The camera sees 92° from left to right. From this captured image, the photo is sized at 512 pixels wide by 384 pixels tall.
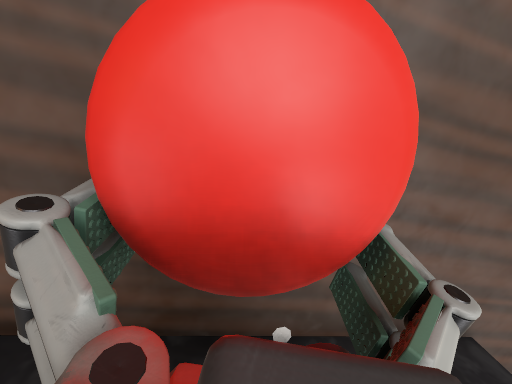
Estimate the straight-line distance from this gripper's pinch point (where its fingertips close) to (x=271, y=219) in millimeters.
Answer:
61

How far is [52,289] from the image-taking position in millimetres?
55

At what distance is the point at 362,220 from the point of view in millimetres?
81

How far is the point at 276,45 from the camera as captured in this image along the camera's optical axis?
59 millimetres

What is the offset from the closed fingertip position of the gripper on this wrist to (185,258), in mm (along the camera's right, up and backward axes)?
(-18, 2, 59)

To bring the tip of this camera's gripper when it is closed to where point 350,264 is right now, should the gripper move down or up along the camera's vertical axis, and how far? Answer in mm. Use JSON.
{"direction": "down", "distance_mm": 19}

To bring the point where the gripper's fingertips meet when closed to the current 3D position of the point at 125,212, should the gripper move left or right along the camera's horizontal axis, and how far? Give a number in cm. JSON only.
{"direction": "left", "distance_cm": 3.3}

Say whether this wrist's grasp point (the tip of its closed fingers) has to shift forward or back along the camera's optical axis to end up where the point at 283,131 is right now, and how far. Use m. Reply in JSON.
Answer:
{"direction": "back", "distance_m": 0.068}

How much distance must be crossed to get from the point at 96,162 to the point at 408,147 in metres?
0.091

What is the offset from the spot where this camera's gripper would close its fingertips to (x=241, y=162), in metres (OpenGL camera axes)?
(0.000, 0.030, 0.066)

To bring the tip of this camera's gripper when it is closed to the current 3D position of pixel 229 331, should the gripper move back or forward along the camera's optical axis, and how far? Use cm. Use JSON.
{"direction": "forward", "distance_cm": 10.0}

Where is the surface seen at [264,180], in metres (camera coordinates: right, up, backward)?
(0.002, 0.003, -0.071)

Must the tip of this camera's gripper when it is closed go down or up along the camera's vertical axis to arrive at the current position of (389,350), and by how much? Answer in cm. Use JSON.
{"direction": "down", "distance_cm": 4.1}

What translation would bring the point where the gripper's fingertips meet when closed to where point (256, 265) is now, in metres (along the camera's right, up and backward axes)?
(0.004, -0.002, 0.053)

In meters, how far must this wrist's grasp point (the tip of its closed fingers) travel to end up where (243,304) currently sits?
0.121

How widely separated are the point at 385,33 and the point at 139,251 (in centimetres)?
9.6

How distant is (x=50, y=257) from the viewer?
0.198 ft

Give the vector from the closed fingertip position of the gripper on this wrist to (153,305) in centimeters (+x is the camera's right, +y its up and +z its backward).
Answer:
(-8.3, -7.4, -7.5)

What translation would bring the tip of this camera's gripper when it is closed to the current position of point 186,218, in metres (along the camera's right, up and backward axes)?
(-0.016, 0.014, 0.063)

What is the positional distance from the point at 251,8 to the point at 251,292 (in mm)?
84
